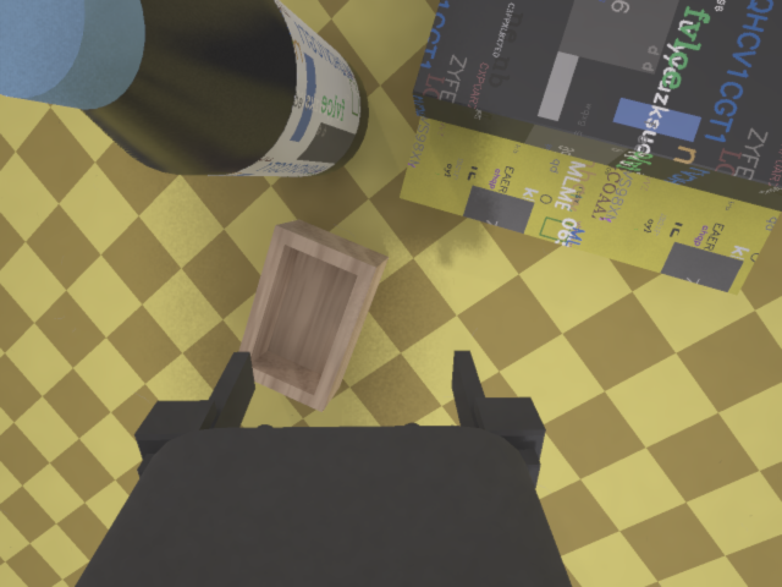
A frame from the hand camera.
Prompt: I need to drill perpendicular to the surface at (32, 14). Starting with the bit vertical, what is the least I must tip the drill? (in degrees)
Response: 0

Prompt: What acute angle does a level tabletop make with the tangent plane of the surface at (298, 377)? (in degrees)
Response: 90

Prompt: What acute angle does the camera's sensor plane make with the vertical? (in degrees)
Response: 72

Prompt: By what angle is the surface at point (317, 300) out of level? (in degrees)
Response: 0

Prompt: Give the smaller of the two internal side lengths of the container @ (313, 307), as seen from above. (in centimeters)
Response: 3.4

